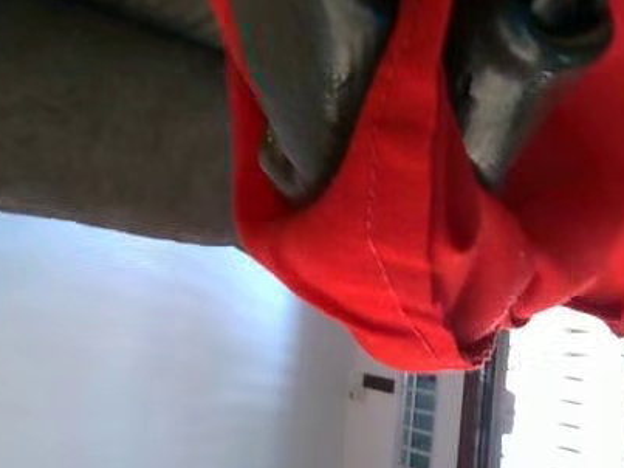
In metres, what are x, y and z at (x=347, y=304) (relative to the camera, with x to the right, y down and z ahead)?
(0.004, 0.009, 0.075)

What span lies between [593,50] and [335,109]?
1.01 inches

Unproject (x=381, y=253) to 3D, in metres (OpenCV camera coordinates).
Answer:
(0.007, 0.002, 0.064)

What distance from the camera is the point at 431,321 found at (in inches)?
3.02

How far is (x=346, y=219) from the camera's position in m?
0.063

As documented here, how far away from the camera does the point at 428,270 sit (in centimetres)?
6.6

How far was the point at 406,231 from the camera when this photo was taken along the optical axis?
6.2cm

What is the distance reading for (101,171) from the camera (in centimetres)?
65.6

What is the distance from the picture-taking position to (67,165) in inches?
24.99

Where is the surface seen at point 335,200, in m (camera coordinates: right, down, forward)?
(0.002, -0.003, 0.063)

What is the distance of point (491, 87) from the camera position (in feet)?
0.189

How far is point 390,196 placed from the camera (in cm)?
6.0

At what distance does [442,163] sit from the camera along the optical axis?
5.9 cm

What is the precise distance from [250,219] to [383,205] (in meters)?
0.025
